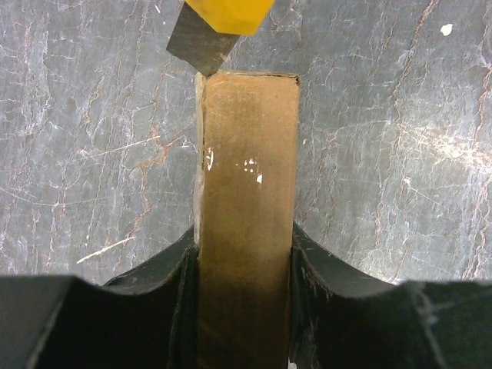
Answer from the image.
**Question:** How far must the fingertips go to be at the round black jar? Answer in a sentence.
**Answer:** I can't find the round black jar in this picture.

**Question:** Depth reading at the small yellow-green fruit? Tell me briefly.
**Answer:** I can't spot any small yellow-green fruit.

